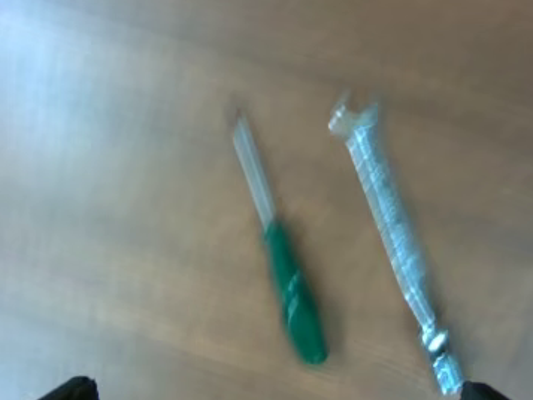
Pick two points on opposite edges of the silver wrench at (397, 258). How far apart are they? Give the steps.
Actual size ≈ 14.2 cm
Endpoints: (346, 92), (430, 363)
Size in pixels = √((430 - 346)² + (363 - 92)²) = 284 px
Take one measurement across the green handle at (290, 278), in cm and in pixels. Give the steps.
Actual size ≈ 7.5 cm
Endpoints: (276, 221), (313, 363)
Size in pixels = √((313 - 276)² + (363 - 221)²) = 147 px
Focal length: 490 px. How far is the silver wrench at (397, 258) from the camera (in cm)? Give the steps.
Depth = focal length · actual size / size in pixels = 490 · 14.2 / 284 = 24.5 cm
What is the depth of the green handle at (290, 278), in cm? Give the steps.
Depth = focal length · actual size / size in pixels = 490 · 7.5 / 147 = 25.0 cm
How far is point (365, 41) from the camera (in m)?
0.231
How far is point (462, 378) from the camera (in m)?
0.243
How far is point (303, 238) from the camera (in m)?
0.245
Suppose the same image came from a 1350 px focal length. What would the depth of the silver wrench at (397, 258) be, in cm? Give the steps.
Depth = focal length · actual size / size in pixels = 1350 · 14.2 / 284 = 67.5 cm
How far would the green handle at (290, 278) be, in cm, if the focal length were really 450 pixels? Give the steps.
Depth = focal length · actual size / size in pixels = 450 · 7.5 / 147 = 23.0 cm
